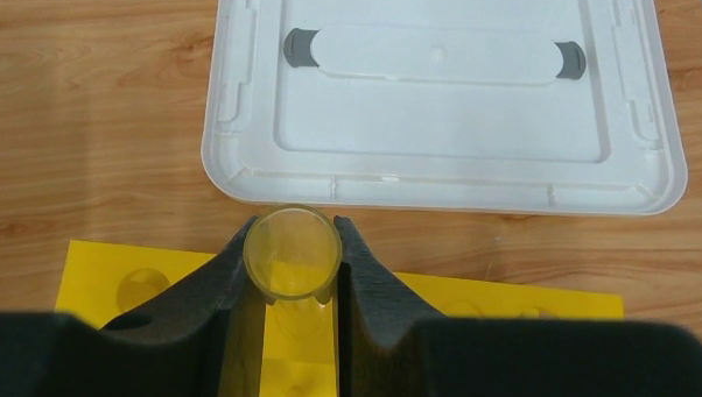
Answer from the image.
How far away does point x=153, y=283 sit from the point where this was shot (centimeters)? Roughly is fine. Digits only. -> 20
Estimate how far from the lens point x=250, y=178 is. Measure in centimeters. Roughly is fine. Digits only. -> 30
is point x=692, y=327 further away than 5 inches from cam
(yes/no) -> Yes
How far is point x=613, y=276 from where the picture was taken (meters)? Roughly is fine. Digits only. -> 0.31
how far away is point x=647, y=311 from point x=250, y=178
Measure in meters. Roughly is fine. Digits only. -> 0.25
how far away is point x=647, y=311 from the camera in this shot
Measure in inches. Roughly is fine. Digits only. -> 12
